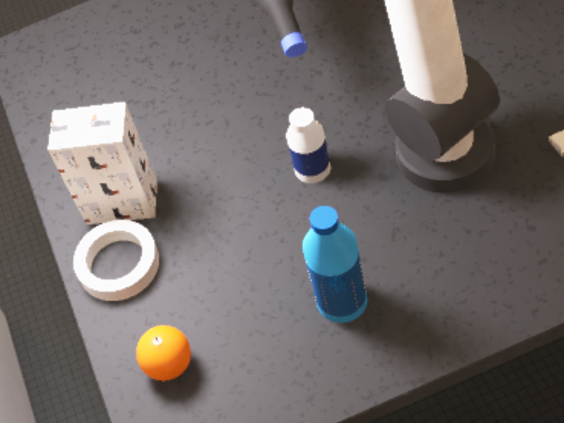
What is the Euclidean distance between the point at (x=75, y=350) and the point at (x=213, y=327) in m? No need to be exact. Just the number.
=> 0.9
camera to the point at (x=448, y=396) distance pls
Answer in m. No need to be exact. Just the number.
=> 2.0
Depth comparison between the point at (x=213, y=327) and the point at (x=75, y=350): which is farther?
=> point at (x=75, y=350)
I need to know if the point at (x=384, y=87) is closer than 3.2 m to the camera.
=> yes
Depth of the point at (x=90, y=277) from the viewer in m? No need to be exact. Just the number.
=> 1.4
